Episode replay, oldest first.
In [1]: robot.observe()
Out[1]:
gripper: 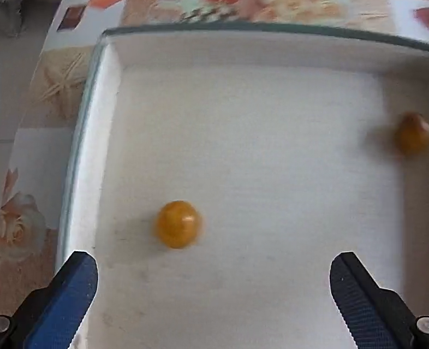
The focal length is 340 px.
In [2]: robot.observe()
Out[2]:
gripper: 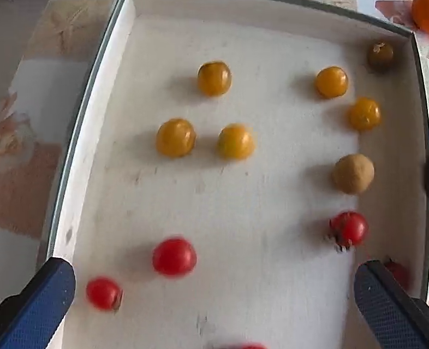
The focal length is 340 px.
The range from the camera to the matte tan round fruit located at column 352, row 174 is 0.18 meters.
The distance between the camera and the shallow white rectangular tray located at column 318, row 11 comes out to 0.20 meters.
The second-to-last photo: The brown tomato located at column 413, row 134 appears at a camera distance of 0.16 meters.
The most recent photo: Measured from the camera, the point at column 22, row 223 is 0.19 meters away.
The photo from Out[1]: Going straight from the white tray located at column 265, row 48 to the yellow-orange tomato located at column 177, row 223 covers 0.11 meters.
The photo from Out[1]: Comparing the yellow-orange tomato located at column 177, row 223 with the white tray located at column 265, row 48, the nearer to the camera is the yellow-orange tomato.
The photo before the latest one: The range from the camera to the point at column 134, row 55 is 0.19 meters.
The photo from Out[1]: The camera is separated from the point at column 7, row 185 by 0.19 meters.
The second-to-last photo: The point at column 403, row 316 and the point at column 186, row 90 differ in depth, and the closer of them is the point at column 403, row 316.
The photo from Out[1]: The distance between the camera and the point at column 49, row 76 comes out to 0.21 meters.
